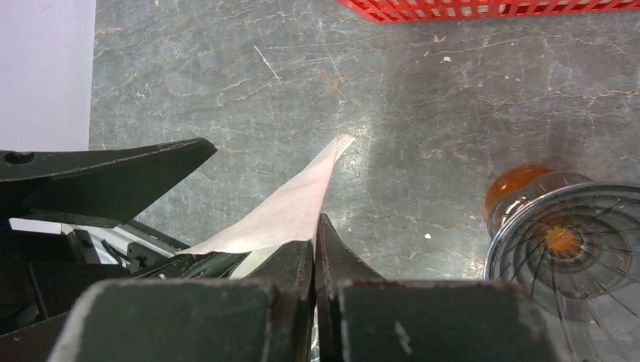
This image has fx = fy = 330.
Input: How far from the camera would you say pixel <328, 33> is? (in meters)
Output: approx. 0.407 meters
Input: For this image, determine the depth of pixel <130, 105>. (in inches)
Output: approx. 22.2 inches
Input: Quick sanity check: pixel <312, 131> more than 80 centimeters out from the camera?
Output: no
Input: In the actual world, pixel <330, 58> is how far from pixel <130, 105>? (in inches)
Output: approx. 14.9 inches
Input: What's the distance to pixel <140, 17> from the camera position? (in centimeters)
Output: approx. 52.9 centimeters
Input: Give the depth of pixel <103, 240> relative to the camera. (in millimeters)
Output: approx. 615 millimeters
